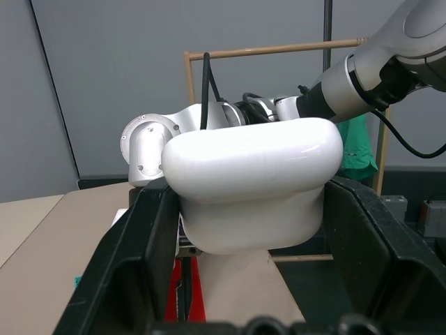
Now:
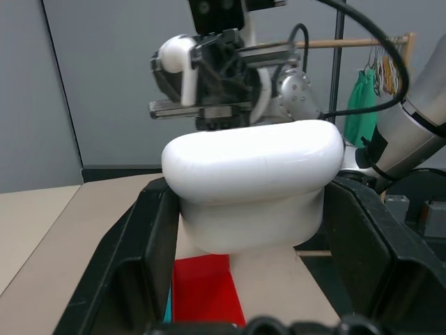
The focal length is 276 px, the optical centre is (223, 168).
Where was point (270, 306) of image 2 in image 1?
[256, 312]
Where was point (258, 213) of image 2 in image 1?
moved
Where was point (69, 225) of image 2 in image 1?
[56, 235]
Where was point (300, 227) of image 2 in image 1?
on the gripper
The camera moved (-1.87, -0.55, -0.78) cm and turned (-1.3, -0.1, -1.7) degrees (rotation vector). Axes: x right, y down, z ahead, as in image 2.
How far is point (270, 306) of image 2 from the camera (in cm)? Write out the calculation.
Same point in image 1: (256, 312)
Lens distortion: small
With the camera's turn undone = (256, 312) rotated by (1.3, 0.1, 1.7) degrees = (252, 305)
Parallax in x = 252 - 270 = -18 px
Pixels from centre = 252 - 223 = 29 px
Depth = (focal length · move right - pixels from centre · move ahead) / parallax = (276 · (-1.87) - 29 · (-0.78)) / (-18) = (-516.12 - (-22.62)) / (-18) = -493.5 / (-18) = 27.4 cm
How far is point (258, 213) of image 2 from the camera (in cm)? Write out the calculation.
Same point in image 1: it moved, so can't triangulate
Depth ≈ 8.8 cm
